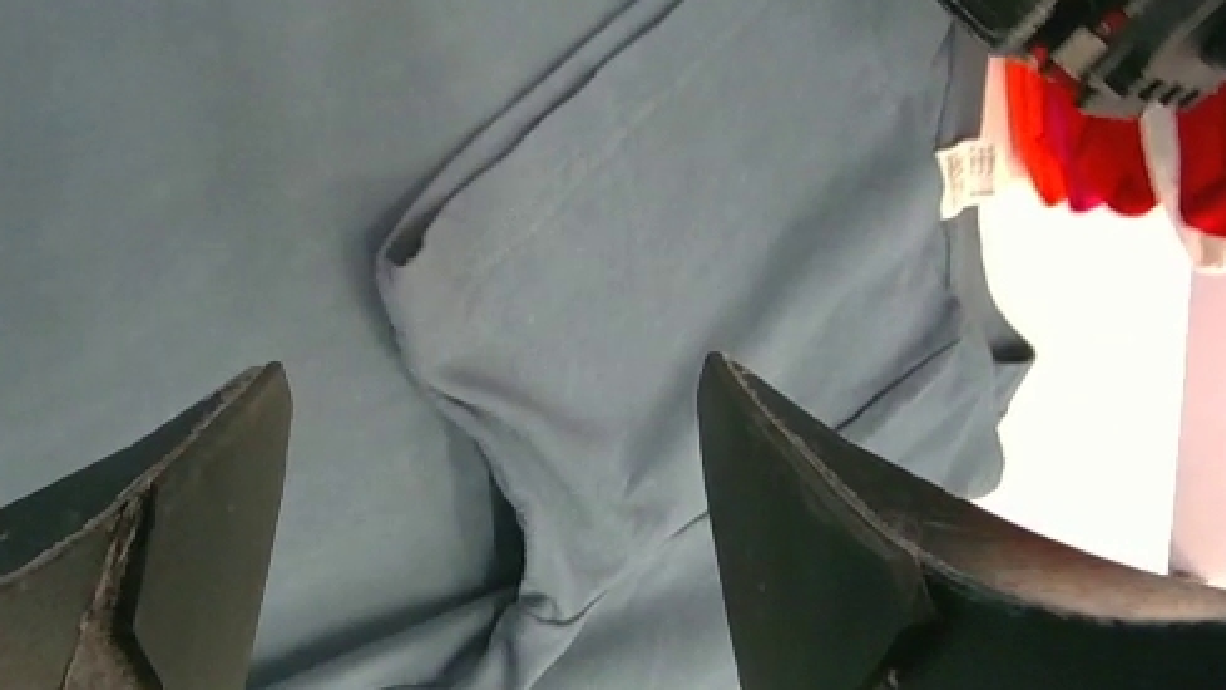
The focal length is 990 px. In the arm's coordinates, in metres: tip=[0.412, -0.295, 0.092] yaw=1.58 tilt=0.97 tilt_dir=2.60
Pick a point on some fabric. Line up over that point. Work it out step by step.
Fabric: at (394, 26)
Where the gripper would land: (275, 322)
Gap right in the picture ~ 0.029 m
Gap up in the picture ~ 0.064 m
Picture right, in the arm's axes = (cos(yaw), sin(yaw)) = (cos(1.58), sin(1.58)) = (-0.009, 1.000)
Picture up, in the arm's axes = (-sin(yaw), cos(yaw)) = (-1.000, -0.009)
Move = gap right * picture right + gap up * picture up = 0.029 * (-0.009, 1.000) + 0.064 * (-1.000, -0.009) = (-0.064, 0.028) m
Goal = tip + move = (0.412, -0.295) + (-0.064, 0.028) = (0.348, -0.267) m
Distance to move = sqrt((-0.064)**2 + 0.028**2) = 0.070 m
Lined up already (within 0.02 m)? 0.070 >= 0.02, so no
